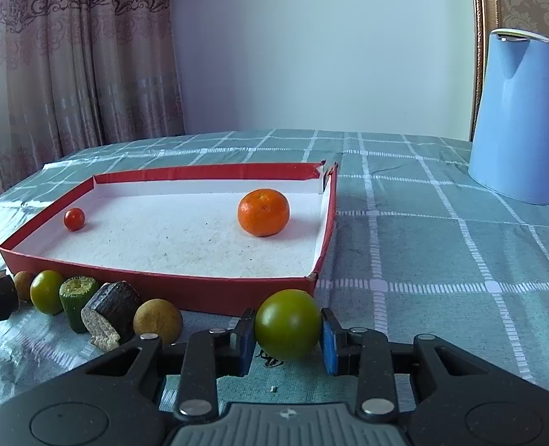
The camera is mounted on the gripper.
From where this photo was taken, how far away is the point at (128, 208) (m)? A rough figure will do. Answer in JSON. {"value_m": 0.35}
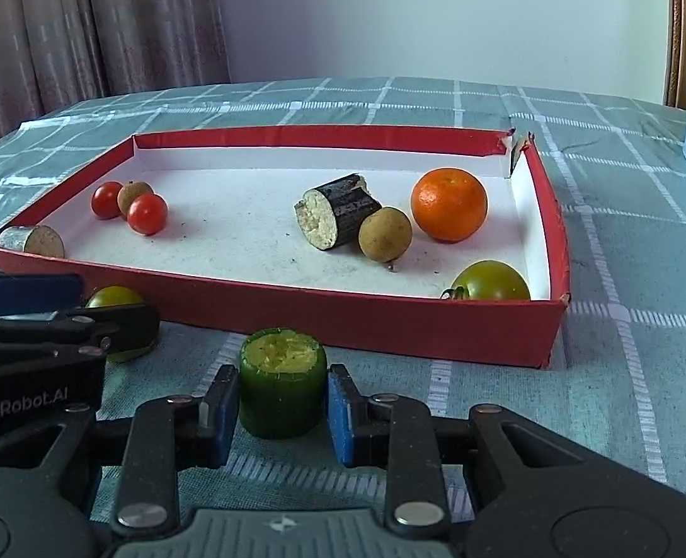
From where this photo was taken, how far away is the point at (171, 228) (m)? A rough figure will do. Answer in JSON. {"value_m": 0.29}
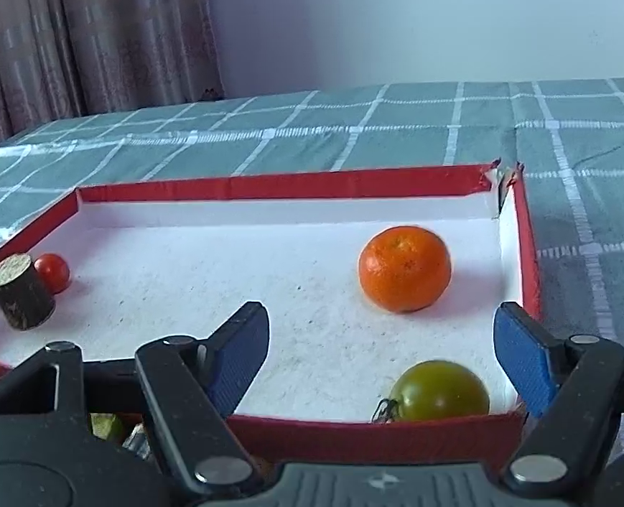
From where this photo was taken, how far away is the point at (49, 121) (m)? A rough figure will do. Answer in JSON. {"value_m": 1.00}
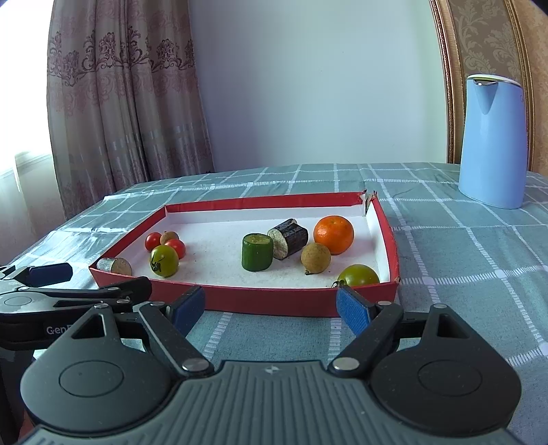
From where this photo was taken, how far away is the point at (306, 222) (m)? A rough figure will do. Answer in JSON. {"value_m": 0.35}
